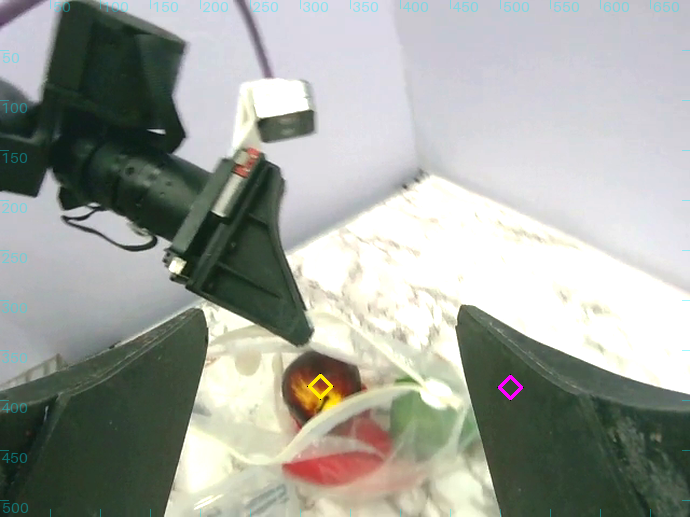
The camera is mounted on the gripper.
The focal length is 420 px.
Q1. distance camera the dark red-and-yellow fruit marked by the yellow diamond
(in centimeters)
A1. 36.4 centimetres

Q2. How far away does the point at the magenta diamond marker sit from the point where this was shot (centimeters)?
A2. 9.9 centimetres

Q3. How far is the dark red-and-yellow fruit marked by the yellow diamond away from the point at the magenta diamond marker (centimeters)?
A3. 28.3 centimetres

